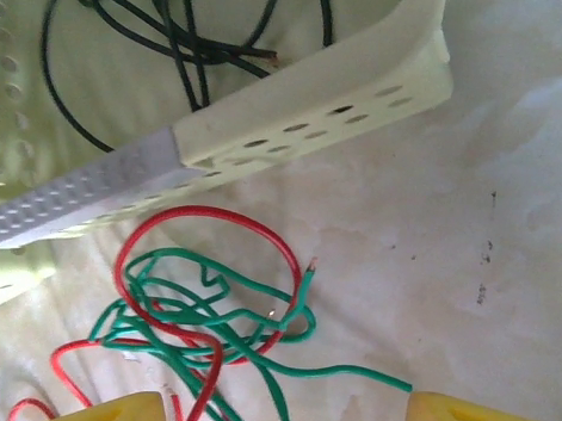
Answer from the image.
Estimate how far from the lens the spot at (x=187, y=289) is. Answer in millimeters. Answer in JSON. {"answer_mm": 209}
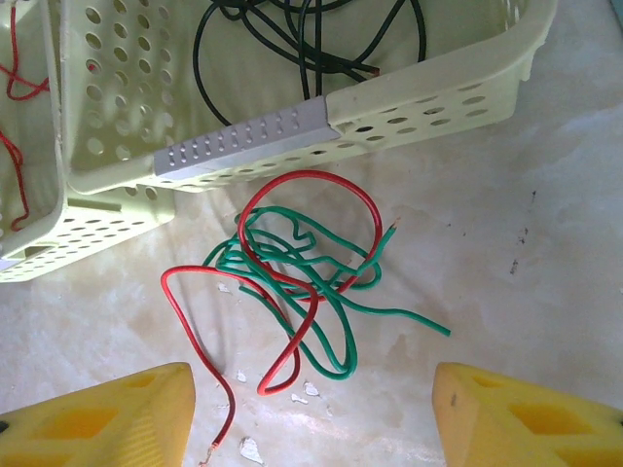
Estimate how far from the lens the spot at (x=176, y=321) is. Answer in millimeters. Answer in JSON. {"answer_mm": 258}
